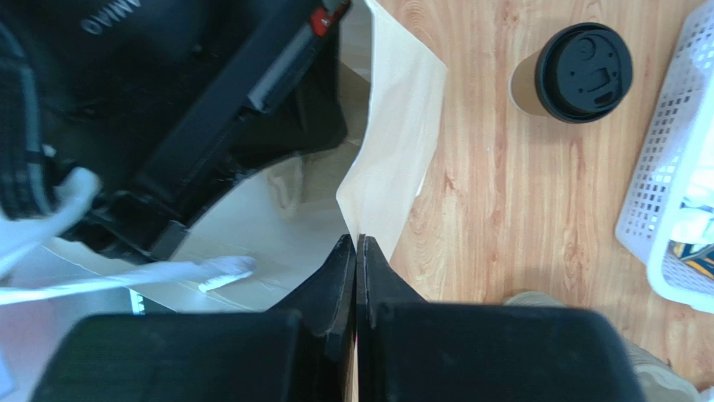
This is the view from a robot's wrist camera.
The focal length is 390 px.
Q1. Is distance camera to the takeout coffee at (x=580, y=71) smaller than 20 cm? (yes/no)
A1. no

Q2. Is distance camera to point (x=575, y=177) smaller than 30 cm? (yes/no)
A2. no

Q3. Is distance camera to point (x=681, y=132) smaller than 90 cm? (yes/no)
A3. yes

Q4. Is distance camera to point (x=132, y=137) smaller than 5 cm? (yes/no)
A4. no

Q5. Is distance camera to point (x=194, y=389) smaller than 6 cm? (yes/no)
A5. yes

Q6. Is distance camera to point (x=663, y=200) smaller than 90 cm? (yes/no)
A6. yes

